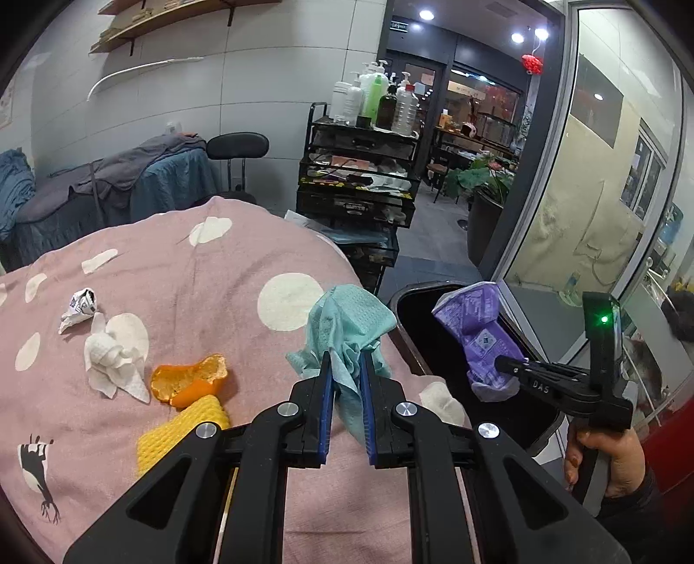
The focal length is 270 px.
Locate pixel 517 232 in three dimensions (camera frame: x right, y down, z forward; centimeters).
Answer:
(102.8, -36.0, 136.3)

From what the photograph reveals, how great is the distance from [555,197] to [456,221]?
1.65 m

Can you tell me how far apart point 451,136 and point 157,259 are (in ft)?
14.37

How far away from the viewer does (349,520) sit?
0.366ft

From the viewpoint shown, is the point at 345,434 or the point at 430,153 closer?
the point at 345,434

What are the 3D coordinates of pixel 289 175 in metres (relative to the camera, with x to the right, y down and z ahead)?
(-0.301, -0.589, 1.238)

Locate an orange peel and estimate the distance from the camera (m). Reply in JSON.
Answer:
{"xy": [191, 379], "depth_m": 0.197}

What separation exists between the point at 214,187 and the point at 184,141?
11.82 inches

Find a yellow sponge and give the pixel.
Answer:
(178, 434)

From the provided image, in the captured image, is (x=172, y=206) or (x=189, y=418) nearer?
(x=189, y=418)

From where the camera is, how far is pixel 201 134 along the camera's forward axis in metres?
1.06

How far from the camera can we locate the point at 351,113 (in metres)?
0.76

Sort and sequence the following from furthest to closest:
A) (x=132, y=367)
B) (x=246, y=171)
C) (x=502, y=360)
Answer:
1. (x=246, y=171)
2. (x=502, y=360)
3. (x=132, y=367)

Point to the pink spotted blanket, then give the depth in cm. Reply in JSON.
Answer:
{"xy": [181, 269], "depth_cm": 26.5}

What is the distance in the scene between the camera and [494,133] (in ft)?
11.18

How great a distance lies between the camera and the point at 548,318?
133.4 cm

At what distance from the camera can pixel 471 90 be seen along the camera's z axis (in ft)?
10.06

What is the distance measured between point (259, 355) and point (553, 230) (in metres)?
1.84

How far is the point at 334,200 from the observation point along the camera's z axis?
2.309ft

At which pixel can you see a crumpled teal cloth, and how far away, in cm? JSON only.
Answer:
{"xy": [347, 329], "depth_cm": 12.5}

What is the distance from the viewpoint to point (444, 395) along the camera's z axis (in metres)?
0.20
